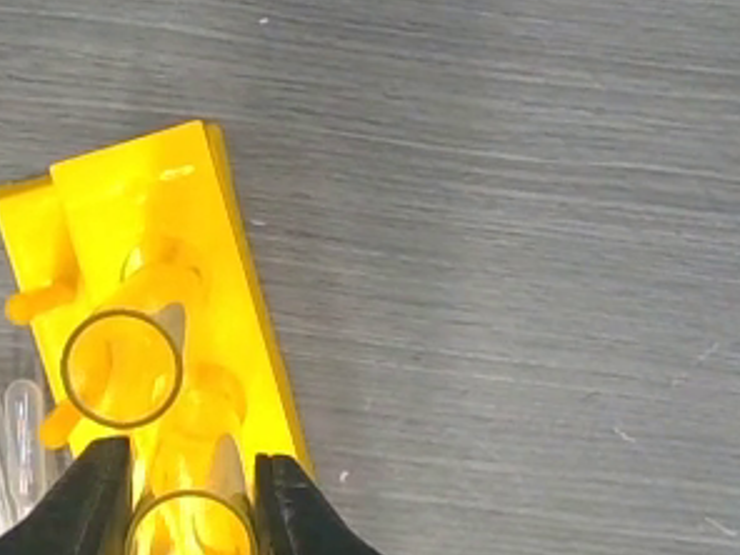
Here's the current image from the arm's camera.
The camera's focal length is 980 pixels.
Compute the depth of the point at (736, 183) in camera coordinates.

343 mm

Give me the range from the camera to the point at (371, 481).

337 mm

the depth at the point at (646, 481)?

349 mm

Depth of the point at (16, 441) from the viewer?

298 mm

If I'm looking through this camera, how far away is the point at (356, 18)?

323 mm

Please estimate how far the point at (371, 481) lies from the point at (16, 441).

121 mm

Let me know the depth of the point at (606, 213).

339 mm

